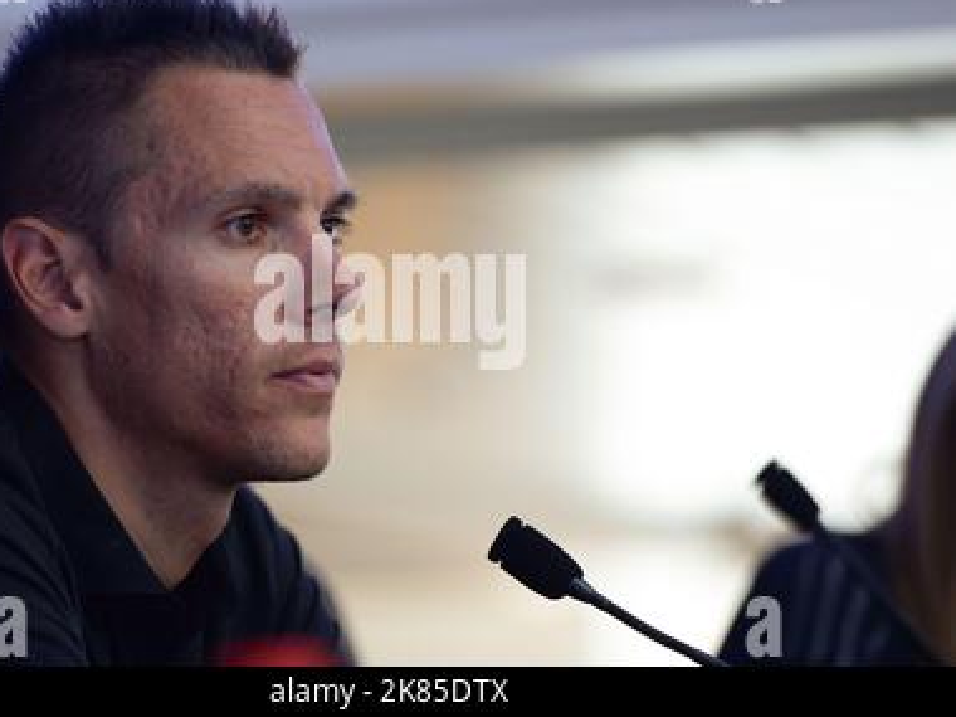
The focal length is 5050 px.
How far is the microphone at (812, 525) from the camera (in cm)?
241.3
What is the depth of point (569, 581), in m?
2.344
